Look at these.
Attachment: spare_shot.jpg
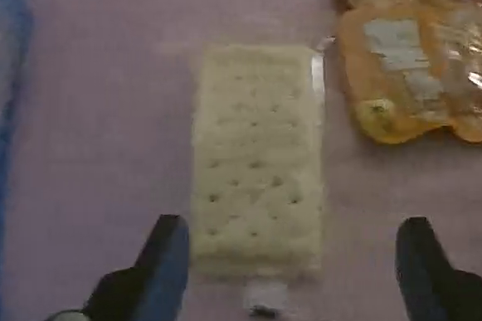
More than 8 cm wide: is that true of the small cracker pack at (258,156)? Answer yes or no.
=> No.
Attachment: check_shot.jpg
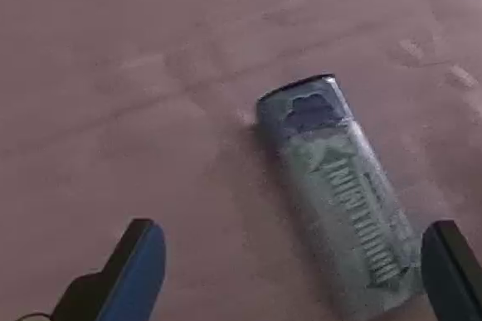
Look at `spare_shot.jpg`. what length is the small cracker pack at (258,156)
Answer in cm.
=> 9.1 cm.
